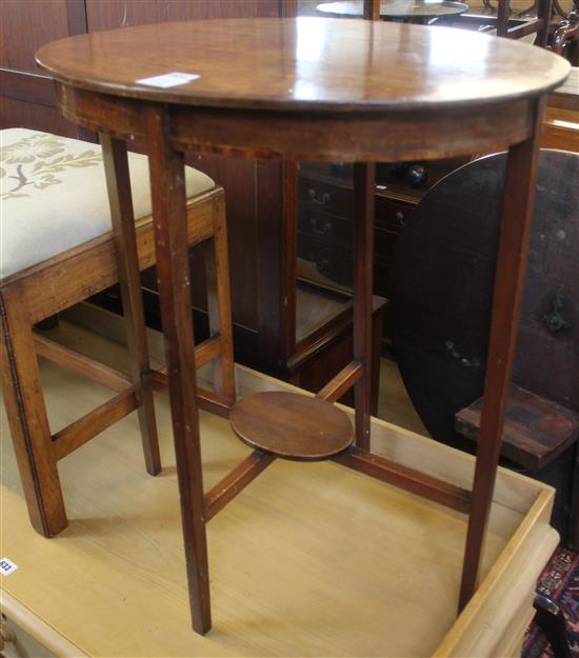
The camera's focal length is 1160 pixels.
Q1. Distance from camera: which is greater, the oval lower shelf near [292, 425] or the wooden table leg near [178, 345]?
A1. The oval lower shelf, I'd say.

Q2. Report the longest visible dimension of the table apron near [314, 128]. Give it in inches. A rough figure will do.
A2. 19 in.

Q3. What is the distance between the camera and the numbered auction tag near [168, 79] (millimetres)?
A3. Somewhere near 1236 mm.

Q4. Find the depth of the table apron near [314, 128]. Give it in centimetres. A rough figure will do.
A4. Roughly 120 cm from the viewpoint.

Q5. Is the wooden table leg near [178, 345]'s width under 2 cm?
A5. nope

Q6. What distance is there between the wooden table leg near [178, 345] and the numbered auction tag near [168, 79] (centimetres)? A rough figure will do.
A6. It's about 31 cm.

